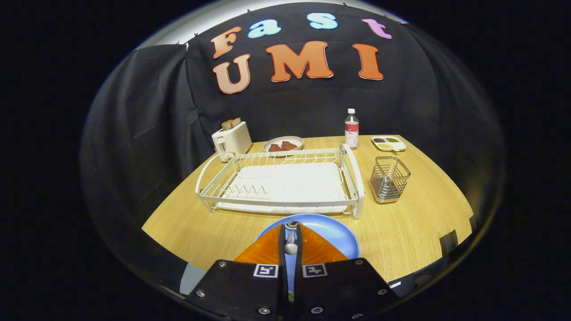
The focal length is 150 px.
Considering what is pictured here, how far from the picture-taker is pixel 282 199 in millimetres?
373

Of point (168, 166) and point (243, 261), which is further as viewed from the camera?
point (168, 166)

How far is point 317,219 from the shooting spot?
0.279 metres

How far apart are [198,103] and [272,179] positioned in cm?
86.7

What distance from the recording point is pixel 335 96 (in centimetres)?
67.8

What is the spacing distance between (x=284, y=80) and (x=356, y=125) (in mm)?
487

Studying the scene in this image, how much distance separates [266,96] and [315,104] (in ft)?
0.935

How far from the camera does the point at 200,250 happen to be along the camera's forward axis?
0.242 metres

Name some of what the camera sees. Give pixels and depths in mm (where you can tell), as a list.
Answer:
- pale plate [283,143]: 706 mm
- blue plate [332,232]: 252 mm
- spoon [291,238]

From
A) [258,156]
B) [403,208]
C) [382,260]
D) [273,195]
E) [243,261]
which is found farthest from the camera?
[258,156]

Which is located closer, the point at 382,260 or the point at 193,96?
the point at 382,260

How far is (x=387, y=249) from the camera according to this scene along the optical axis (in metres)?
0.179

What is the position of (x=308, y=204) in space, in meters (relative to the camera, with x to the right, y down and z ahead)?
(0.036, 0.086, 0.278)

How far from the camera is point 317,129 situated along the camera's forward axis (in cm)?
81.2

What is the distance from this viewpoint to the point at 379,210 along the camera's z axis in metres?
0.272

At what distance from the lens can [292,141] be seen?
721mm

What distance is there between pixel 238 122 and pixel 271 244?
0.675 meters

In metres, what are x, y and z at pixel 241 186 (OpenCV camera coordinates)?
(-0.158, 0.074, 0.450)
